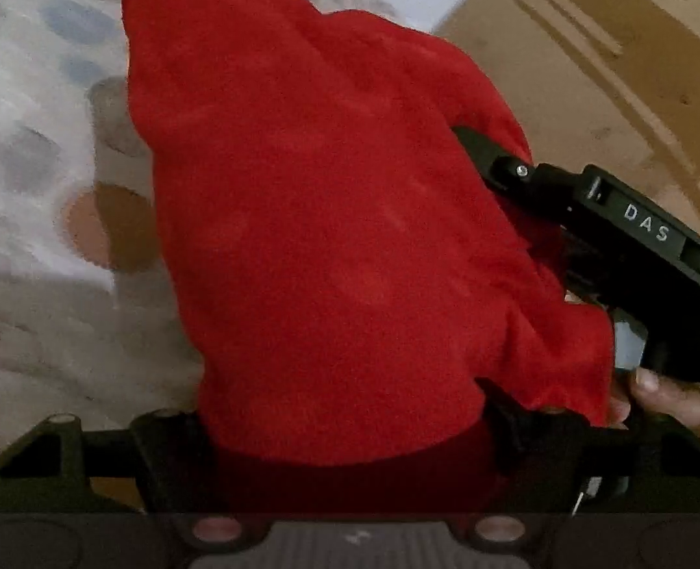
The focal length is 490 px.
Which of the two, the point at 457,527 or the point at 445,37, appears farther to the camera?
the point at 445,37

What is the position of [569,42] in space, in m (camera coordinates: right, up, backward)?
(0.573, 0.632, -1.052)

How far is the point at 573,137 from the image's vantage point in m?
1.02

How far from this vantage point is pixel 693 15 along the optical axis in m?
0.77

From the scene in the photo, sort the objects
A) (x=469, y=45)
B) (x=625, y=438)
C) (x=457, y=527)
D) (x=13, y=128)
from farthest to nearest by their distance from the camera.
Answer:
(x=469, y=45) → (x=13, y=128) → (x=625, y=438) → (x=457, y=527)

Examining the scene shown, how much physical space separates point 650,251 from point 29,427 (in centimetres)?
27.5

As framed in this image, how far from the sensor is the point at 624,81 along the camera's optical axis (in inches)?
36.12

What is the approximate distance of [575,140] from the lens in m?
1.01

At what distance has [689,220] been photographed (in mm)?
770

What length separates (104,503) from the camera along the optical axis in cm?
6.3

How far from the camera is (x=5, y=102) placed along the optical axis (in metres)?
0.23

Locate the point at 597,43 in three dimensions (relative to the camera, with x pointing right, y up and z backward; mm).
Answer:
(619, 601, -983)

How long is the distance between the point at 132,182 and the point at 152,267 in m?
0.06

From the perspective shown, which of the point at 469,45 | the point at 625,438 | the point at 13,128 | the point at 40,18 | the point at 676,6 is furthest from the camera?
the point at 469,45

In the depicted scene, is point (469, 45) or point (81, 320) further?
point (469, 45)

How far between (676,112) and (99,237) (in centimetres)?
106.9

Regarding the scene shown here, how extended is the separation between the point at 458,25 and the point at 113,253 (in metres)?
1.50

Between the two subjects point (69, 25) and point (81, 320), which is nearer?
point (81, 320)

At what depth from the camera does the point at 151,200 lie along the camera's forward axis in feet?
0.91

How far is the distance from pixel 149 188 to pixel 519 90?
1.15 meters

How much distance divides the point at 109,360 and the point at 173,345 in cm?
3.8

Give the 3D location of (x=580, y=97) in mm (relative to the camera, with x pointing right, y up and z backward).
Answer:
(558, 451, -1009)

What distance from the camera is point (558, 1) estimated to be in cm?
108.8
